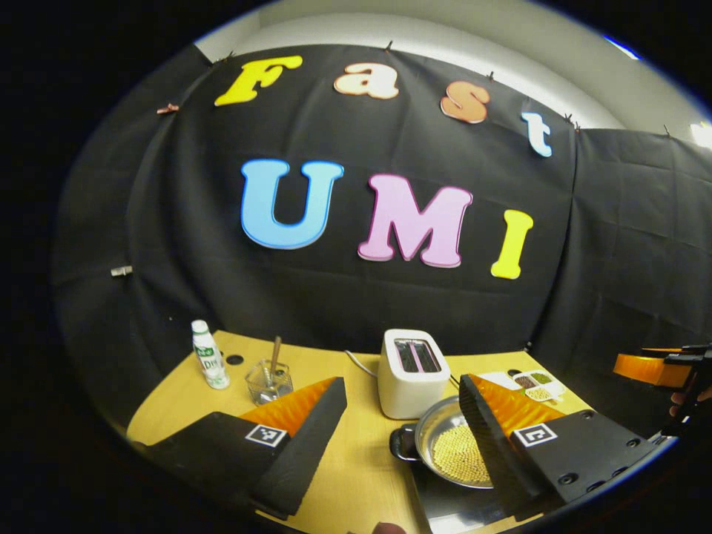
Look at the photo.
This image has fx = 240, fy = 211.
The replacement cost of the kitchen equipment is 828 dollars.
From the viewpoint of this shot, is the spot @ (268, 380) under 30 cm away? Write 1 for yes and 0 for no. -> 0
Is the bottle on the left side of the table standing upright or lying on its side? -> The bottle is standing upright.
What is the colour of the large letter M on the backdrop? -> Light purple or pink
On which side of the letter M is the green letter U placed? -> The letter U is to the left of the M, but it is blue rather than green.
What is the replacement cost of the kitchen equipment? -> 828 dollars
Find the distance between pixel (357, 277) and the camera. Give it in cm. Answer in a sentence. -> Seen from the camera, pixel (357, 277) lies at a depth of 79.2 cm.
Work out how far the toaster @ (409, 363) is from the camera's viewpoint. Give it in cm. Answer in a sentence. -> The photo places the toaster @ (409, 363) at a depth of 45.7 cm.
